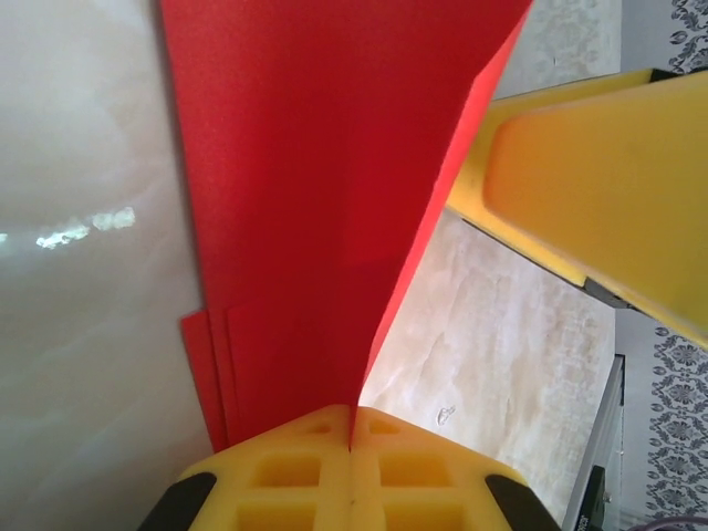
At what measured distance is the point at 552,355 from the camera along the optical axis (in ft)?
0.910

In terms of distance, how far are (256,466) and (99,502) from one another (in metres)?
0.023

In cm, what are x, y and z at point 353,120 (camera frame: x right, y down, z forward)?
(0.1, -2.5, 7.2)

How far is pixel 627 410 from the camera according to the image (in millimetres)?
635

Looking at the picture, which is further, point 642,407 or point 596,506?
point 642,407

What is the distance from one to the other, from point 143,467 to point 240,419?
19mm

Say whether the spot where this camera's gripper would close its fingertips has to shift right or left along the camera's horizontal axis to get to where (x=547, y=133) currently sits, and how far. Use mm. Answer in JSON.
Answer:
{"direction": "right", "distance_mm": 28}

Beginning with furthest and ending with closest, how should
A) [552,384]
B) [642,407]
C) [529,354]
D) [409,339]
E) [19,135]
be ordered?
[642,407] > [552,384] > [529,354] > [409,339] > [19,135]

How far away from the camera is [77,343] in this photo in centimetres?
6.1

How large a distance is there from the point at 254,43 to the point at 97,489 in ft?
0.238

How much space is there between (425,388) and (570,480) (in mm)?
298

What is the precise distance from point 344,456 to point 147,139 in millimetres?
58

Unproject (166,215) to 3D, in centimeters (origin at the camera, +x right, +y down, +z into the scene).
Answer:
(-2.9, -0.9, 7.0)

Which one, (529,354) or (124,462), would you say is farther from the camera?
(529,354)

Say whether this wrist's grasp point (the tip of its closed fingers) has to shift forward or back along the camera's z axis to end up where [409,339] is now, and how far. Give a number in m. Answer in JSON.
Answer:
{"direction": "forward", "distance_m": 0.039}

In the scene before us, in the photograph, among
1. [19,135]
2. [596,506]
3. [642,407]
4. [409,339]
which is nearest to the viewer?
[19,135]

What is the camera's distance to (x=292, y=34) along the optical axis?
6.9 centimetres

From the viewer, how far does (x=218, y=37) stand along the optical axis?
68mm

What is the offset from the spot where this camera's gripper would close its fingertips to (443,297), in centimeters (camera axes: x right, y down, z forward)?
(3.2, -2.5, 5.5)

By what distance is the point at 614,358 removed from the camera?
578 millimetres

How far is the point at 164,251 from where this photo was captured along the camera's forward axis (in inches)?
2.75

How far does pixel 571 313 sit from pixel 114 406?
1.052 feet

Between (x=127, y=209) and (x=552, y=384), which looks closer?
(x=127, y=209)

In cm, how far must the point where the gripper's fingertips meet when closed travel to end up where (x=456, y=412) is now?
8.3

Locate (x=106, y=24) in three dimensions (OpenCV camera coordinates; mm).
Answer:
(-34, -34, 61)

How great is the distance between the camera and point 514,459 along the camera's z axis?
227mm

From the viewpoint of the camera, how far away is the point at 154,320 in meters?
0.069
